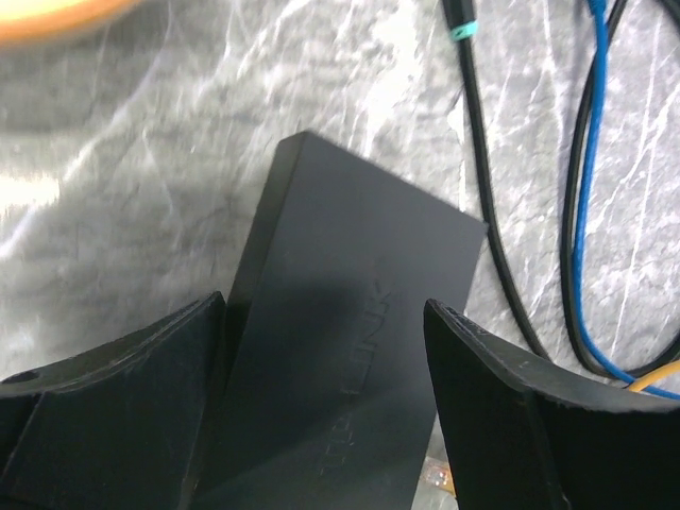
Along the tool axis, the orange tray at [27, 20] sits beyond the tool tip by 4.0 centimeters.
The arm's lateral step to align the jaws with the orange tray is 8.0 centimeters to the left.
